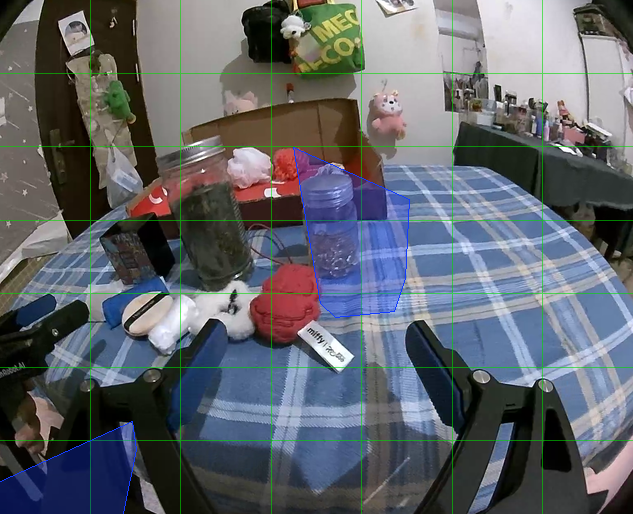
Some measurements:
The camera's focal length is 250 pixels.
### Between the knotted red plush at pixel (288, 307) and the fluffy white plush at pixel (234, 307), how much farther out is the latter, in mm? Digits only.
36

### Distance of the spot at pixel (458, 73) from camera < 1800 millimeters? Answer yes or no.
Yes.

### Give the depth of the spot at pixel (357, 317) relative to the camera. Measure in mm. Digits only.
174

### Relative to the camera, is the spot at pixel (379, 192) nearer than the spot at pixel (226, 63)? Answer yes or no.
Yes.

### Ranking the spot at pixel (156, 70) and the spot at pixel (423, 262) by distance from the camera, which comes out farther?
spot at pixel (156, 70)

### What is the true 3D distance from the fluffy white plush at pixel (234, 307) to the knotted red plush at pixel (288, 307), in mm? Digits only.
59

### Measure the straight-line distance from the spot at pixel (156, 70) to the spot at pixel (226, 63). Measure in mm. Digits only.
501

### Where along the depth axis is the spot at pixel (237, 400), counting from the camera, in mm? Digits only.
128

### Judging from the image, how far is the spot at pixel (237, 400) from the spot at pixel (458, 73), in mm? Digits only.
1547

